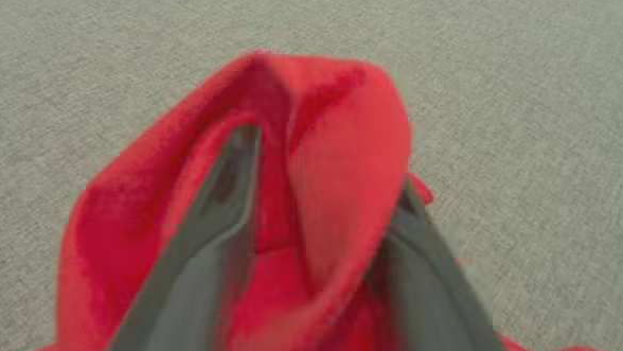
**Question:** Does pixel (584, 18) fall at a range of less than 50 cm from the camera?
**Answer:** Yep.

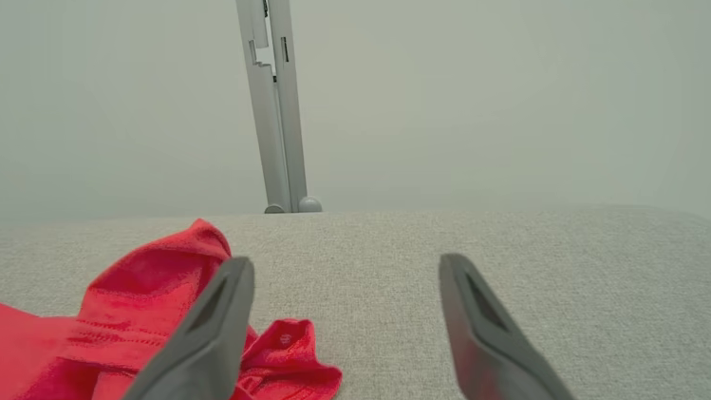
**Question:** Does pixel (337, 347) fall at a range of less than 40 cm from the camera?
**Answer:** Yep.

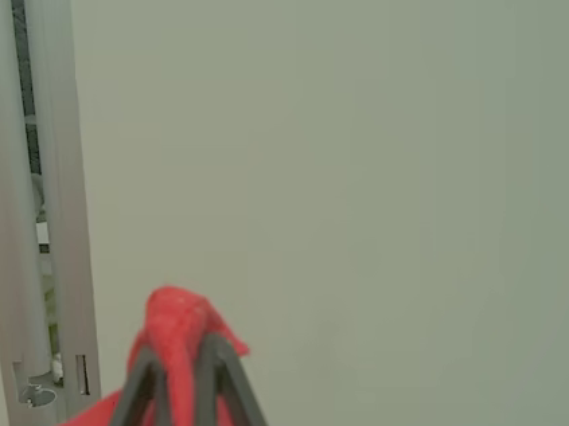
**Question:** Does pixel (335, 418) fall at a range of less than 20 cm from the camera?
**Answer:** Nope.

